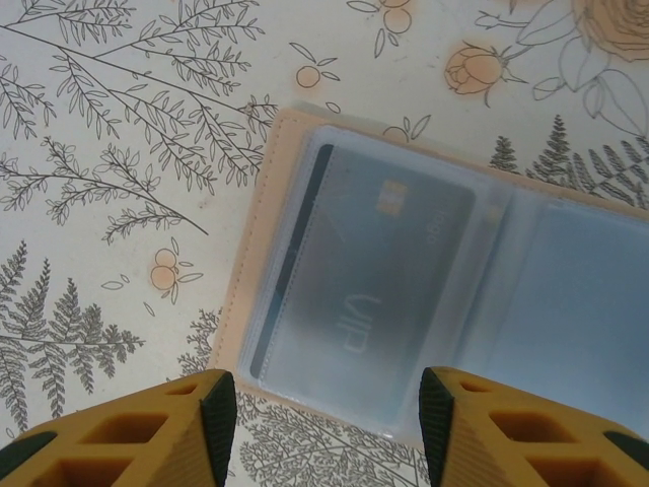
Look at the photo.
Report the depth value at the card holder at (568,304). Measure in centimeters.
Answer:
approximately 13.2 centimeters
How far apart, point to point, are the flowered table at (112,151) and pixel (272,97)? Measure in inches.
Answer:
approximately 2.7 inches
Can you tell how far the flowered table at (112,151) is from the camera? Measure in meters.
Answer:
approximately 0.157 meters
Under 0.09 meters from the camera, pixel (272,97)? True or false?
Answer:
false
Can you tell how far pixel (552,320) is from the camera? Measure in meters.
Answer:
approximately 0.133 meters
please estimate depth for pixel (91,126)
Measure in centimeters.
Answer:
approximately 15.7 centimeters
